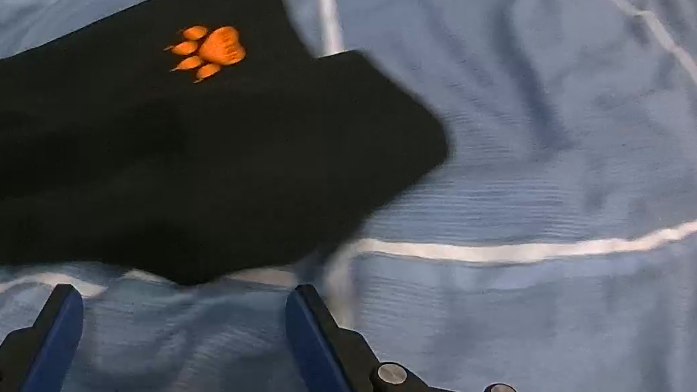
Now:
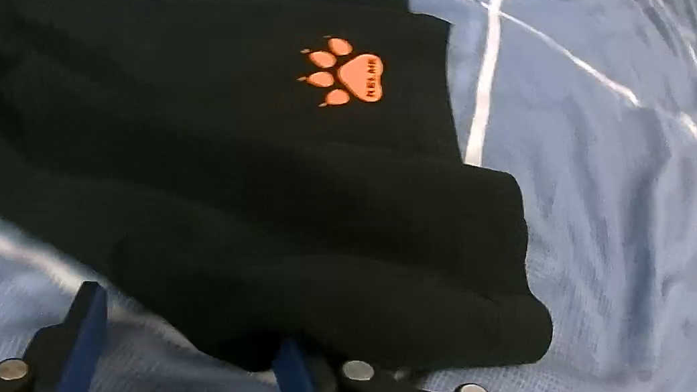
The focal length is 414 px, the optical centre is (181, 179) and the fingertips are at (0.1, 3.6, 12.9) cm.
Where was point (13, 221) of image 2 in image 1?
out of view
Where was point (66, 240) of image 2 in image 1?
[35, 254]
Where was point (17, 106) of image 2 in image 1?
out of view
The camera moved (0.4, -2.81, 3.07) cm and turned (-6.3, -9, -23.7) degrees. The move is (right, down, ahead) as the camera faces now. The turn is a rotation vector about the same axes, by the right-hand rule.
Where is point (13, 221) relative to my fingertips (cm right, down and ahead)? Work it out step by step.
Same point in image 1: out of view, so can't triangulate
Depth ≈ 14.8 cm
Right of the camera ≈ -6.4 cm
Down from the camera ≈ 1.6 cm
Offset = (right, down, depth) - fingertips = (-6.4, 1.6, 14.8) - (0.1, 3.6, 12.9) = (-6.5, -2.0, 1.9) cm
Is that point where the fingertips would close? no
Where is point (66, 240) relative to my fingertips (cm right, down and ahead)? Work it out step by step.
Same point in image 1: (35, 254)
Lens distortion: small
With the camera's turn undone = (35, 254) rotated by (6.3, 9, 23.7) degrees = (96, 158)
Shift in y = 158 - 240 = -82 px
Pixels from centre = 158 - 179 = -21 px
Depth = (focal length * move down - pixels from centre * move ahead) / shift = (414 * (-2.81) - (-21) * 3.07) / (-82) = (-1163.34 - (-64.47)) / (-82) = -1098.87 / (-82) = 13.4 cm
Right of the camera ≈ -3.9 cm
Down from the camera ≈ 2.0 cm
Offset = (right, down, depth) - fingertips = (-3.9, 2.0, 13.4) - (0.1, 3.6, 12.9) = (-4.0, -1.6, 0.5) cm
Is that point where the fingertips would close? maybe
